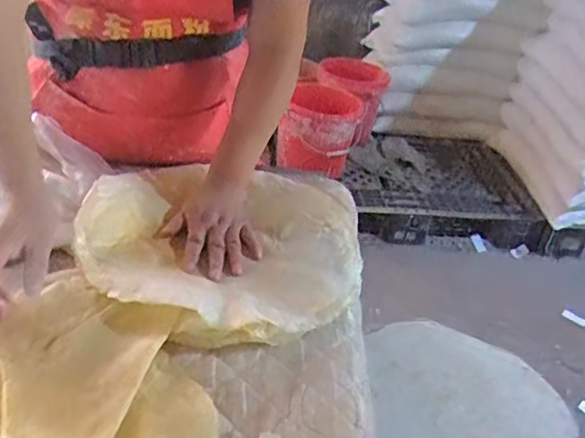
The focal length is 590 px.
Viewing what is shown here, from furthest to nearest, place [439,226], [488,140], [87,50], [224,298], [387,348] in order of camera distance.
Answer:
[488,140], [439,226], [387,348], [87,50], [224,298]

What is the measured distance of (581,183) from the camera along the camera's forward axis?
6.679ft

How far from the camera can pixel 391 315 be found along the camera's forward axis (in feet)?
6.001

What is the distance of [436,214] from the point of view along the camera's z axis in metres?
2.039

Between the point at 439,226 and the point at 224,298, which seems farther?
the point at 439,226

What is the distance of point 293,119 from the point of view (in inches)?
72.76

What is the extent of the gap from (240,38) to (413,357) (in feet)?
2.001

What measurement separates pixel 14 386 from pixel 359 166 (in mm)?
1677

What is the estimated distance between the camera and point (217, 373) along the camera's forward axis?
2.007 ft

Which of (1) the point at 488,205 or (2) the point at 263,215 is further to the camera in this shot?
(1) the point at 488,205

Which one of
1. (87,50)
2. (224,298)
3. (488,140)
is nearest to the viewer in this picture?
(224,298)

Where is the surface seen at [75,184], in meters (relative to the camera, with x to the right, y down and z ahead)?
(-0.291, -0.046, 0.788)

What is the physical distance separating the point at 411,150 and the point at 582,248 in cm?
72.2

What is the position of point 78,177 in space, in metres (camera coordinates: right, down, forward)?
(-0.286, -0.055, 0.788)

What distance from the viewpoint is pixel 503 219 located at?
2137 mm

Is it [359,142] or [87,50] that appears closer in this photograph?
[87,50]

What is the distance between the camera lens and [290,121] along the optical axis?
73.32 inches

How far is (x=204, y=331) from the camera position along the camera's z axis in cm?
62.8

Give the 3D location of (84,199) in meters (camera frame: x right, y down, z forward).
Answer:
(-0.266, -0.026, 0.757)

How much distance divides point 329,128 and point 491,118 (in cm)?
103.7

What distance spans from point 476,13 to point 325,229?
1.447m

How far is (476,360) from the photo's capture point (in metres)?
1.080

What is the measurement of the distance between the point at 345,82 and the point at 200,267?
1.345 meters
